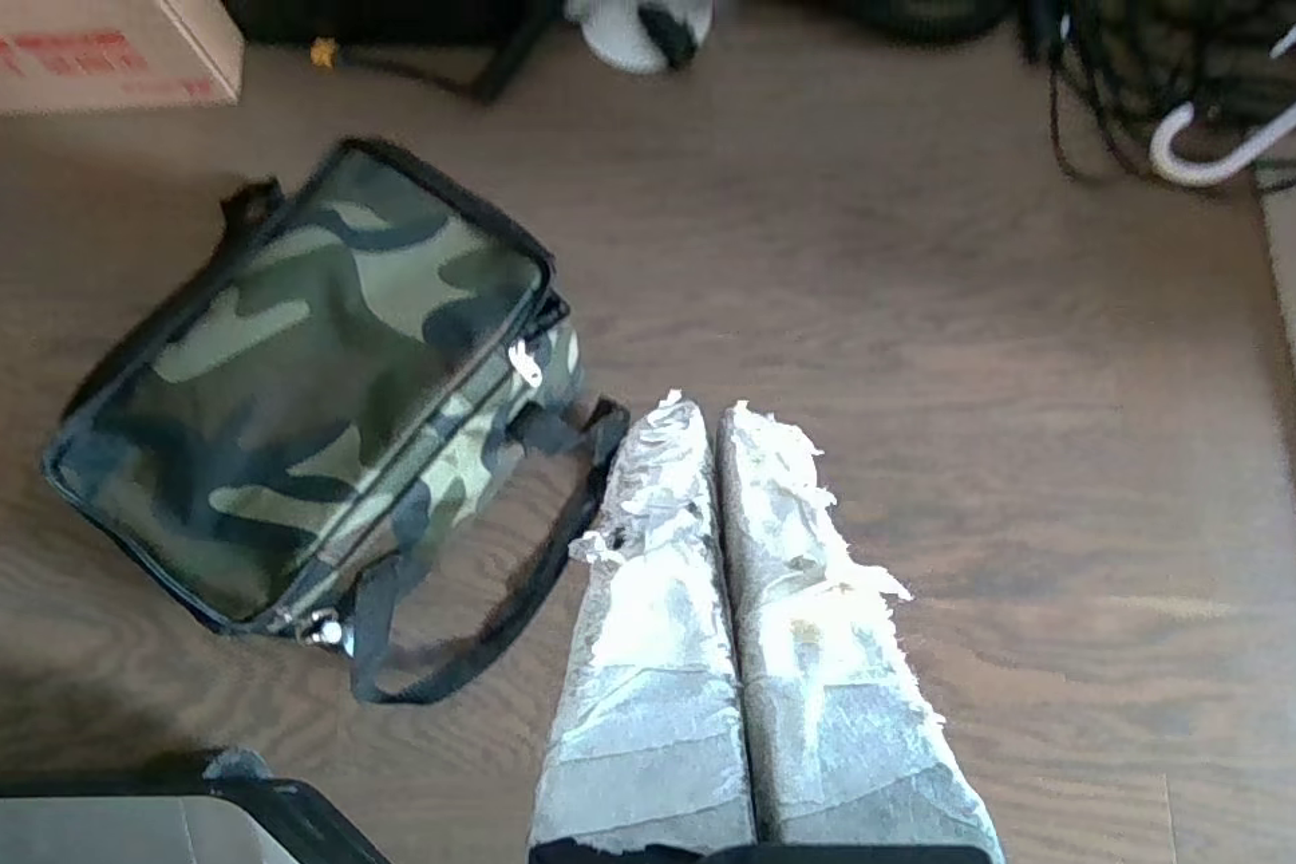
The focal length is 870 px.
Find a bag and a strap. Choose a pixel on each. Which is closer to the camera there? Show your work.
Bag: pixel (311, 390), depth ≈ 52.2 cm
Strap: pixel (528, 599), depth ≈ 64.8 cm
Depths: 52.2 < 64.8
Answer: bag
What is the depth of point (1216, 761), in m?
0.601
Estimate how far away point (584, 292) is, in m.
0.705
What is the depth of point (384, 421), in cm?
51.7
